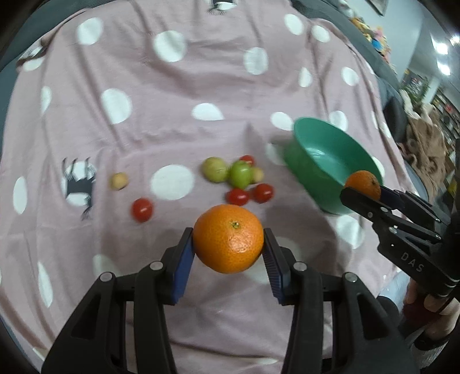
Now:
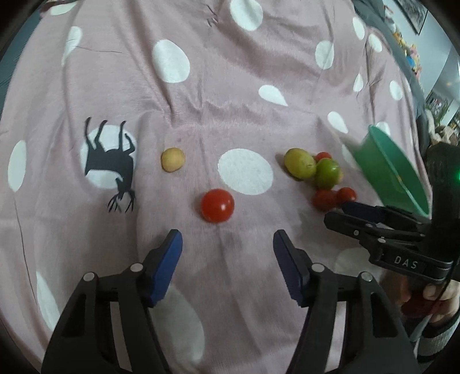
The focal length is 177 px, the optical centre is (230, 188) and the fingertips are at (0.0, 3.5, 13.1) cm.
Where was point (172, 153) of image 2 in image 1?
[117, 176]
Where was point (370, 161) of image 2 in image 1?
[293, 154]
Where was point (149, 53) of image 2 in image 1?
[99, 102]
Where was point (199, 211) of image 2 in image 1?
[132, 215]
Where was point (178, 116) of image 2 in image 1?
[125, 147]
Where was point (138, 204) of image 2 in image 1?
[94, 214]
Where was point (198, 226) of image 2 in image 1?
[131, 226]
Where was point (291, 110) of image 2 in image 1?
[222, 122]
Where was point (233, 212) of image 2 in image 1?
[153, 214]
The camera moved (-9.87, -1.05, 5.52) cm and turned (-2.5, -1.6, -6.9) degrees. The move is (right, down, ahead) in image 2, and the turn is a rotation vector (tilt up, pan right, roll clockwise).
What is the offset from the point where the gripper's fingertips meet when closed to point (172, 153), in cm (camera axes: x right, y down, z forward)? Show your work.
Same point in image 1: (117, 176)
Lens distortion: too large to triangulate
Estimated depth ≈ 17.4 cm
Right of the camera ≈ -5.9 cm
Down from the camera ≈ -3.6 cm
From the fingertips = (right, down, depth) - fingertips = (-5.9, -3.6, 17.4) - (0.0, 3.5, 13.1) = (-5.9, -7.1, 4.3) cm
Between the fingers? no
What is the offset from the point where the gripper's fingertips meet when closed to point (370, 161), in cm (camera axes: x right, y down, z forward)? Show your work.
Same point in image 1: (293, 154)
Lens distortion: too large to triangulate
Estimated depth ≈ 20.2 cm
Right of the camera ≈ 21.2 cm
Down from the camera ≈ -4.1 cm
From the fingertips = (right, down, depth) - fingertips = (21.2, -4.1, 20.2) - (0.0, 3.5, 13.1) = (21.2, -7.6, 7.1) cm
Between the fingers? no
